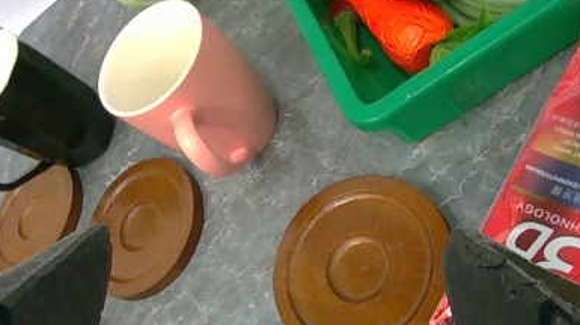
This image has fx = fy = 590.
If the green plastic crate at 410,103 stays put, which way does the black mug go to reach it, right or left?
(a) right
(b) left
=> (a)
To bring the black mug to the brown wooden coaster at 152,208, should the robot move it toward the left or the right side of the image?
(a) left
(b) right
=> (b)
Toward the green plastic crate at 410,103: does the brown wooden coaster at 152,208 go closer to the camera or farther from the camera?
(a) farther
(b) closer
=> (b)
Direction in the image for moving the black mug to the brown wooden coaster at 152,208? Choose up or down.
(a) down
(b) up
=> (a)
To reach the brown wooden coaster at 152,208 in this image, which way should the green plastic crate at 410,103 go vertically?
(a) up
(b) down
=> (b)
If the robot picked up the black mug and carried it to the green plastic crate at 410,103, would that object end up farther from the camera or closer to it than where it started?
(a) farther
(b) closer
=> (b)
